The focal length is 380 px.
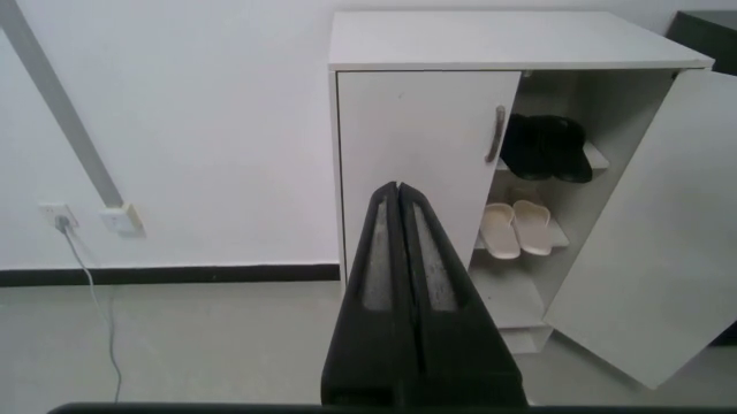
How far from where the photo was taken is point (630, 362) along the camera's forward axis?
714mm

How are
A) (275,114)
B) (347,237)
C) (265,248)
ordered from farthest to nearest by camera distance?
1. (265,248)
2. (275,114)
3. (347,237)

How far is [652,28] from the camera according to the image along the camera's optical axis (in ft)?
2.164

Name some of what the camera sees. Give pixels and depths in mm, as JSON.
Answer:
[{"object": "cabinet", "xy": [519, 41], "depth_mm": 480}, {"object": "open door", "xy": [681, 230], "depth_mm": 547}]

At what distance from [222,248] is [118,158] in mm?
314

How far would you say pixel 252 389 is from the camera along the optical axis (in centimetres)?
83.8

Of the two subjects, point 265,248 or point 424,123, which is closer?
point 424,123

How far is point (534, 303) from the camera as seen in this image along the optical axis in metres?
0.861

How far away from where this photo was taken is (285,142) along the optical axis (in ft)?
2.537

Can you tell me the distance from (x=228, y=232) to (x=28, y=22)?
1.719 feet

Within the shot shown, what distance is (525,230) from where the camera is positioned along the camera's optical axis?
74.7 cm

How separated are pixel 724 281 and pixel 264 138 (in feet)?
2.621

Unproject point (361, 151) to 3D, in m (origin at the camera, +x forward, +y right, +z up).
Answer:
(0.488, -0.005, 0.077)

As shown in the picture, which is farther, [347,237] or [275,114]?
[275,114]

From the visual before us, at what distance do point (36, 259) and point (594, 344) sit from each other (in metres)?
1.344

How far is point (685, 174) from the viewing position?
20.11 inches

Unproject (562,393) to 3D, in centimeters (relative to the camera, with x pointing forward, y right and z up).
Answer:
(84.9, 44.9, -41.6)

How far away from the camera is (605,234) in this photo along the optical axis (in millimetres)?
628
